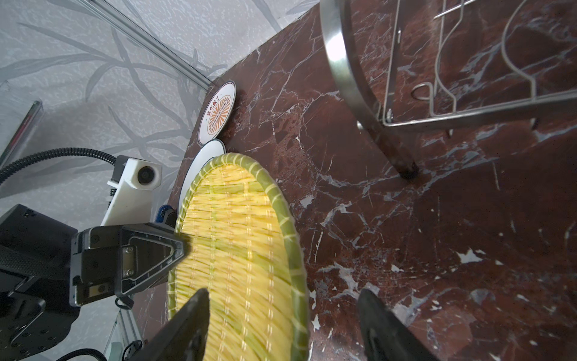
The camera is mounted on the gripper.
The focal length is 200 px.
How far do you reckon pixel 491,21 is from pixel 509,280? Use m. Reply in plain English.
Roughly 0.204 meters in a straight line.
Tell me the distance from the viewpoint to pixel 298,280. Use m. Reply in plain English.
Somewhere near 0.090 meters.
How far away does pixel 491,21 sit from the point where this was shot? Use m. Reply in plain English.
It's roughly 0.182 meters from the lens.
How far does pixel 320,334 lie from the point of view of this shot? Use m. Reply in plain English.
I'd estimate 0.198 meters.
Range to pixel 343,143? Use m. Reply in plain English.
It's roughly 0.251 meters from the lens.
